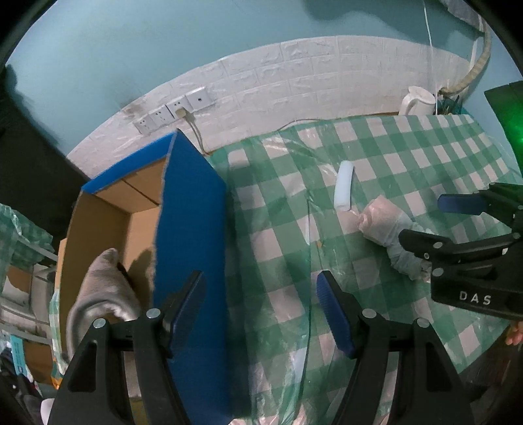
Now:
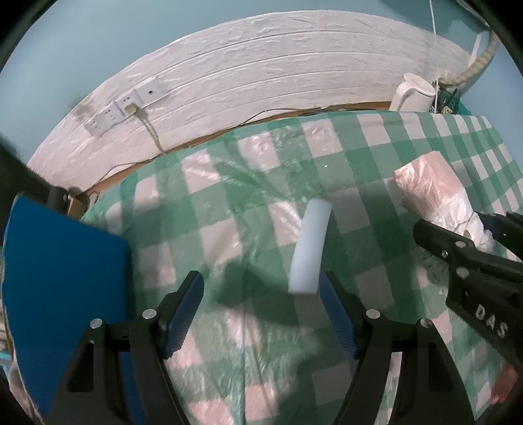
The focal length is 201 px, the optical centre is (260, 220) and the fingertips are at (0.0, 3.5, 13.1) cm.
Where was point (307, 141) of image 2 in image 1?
[337, 133]
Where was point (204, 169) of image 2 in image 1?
[278, 145]
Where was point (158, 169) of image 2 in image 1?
[244, 145]
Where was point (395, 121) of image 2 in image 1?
[390, 121]
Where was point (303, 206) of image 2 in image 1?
[338, 167]
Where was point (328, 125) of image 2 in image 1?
[348, 124]
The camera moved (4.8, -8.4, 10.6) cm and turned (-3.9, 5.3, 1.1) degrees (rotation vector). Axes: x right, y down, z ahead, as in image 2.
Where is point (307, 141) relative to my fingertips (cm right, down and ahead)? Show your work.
Match in image 1: (337, 133)
Lens distortion: too large to triangulate
Depth ≈ 16.6 cm
Right of the camera ≈ 4.2 cm
Down from the camera ≈ -7.1 cm
Offset = (right, down, depth) - fingertips = (4.2, -7.1, 16.6) - (0.0, 3.5, 13.1) = (4.2, -10.6, 3.5) cm
Between the fingers? no
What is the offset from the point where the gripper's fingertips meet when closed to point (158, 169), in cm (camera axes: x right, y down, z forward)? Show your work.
Match in image 1: (244, 145)
Lens distortion: too large to triangulate
Depth ≈ 17.3 cm
Right of the camera ≈ -10.0 cm
Down from the camera ≈ -5.0 cm
Offset = (right, down, depth) - fingertips = (-10.0, -5.0, 17.3) - (0.0, 3.5, 13.1) = (-10.0, -8.5, 4.2) cm
Between the fingers? no
